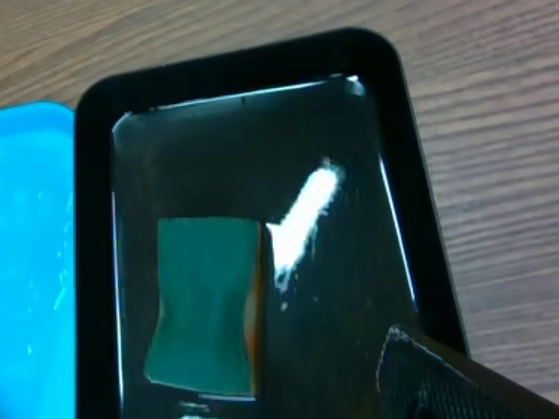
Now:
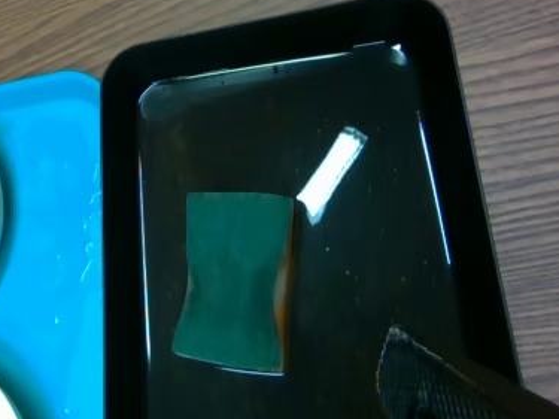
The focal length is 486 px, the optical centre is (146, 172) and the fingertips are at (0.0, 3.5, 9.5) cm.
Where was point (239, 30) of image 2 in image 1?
[208, 63]
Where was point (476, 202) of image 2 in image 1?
[431, 224]
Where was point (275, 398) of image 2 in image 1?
out of view
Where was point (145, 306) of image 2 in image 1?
[117, 334]
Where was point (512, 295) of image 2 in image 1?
[469, 314]
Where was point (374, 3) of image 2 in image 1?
[332, 39]
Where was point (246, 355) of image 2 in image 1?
[218, 380]
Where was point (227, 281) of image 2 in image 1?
[198, 306]
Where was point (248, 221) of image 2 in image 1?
[217, 245]
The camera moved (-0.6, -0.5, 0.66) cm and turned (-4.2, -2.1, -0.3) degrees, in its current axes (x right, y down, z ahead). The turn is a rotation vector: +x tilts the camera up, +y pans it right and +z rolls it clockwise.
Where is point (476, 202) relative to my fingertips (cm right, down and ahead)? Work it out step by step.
In image 1: (431, 224)
Lens distortion: small
With the camera's turn undone = (431, 224) rotated by (4.2, 2.1, 0.3) degrees = (454, 191)
Disparity in x = 454 - 476 = -22 px
Pixels from centre = 454 - 146 = 308 px
Depth = (focal length × move right - pixels from centre × move ahead) / disparity = (486 × (-0.6) - 308 × 0.66) / (-22) = (-291.6 - 203.28) / (-22) = -494.88 / (-22) = 22.5 cm
Right of the camera ≈ 15.5 cm
Down from the camera ≈ 1.4 cm
From the fingertips = (right, down, depth) - fingertips = (15.5, 1.4, 22.5) - (0.0, 3.5, 9.5) = (15.5, -2.1, 13.0) cm
Between the fingers? no
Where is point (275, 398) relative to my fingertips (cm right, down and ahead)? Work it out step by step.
In image 1: out of view, so can't triangulate
Depth ≈ 25.6 cm
Right of the camera = (x - centre x) × depth / focal length = (275 - 146) × 25.6 / 486 = 6.8 cm
Down from the camera = (y - centre y) × depth / focal length = (398 - 172) × 25.6 / 486 = 11.9 cm
From the fingertips = (right, down, depth) - fingertips = (6.8, 11.9, 25.6) - (0.0, 3.5, 9.5) = (6.8, 8.4, 16.1) cm
Between the fingers? no
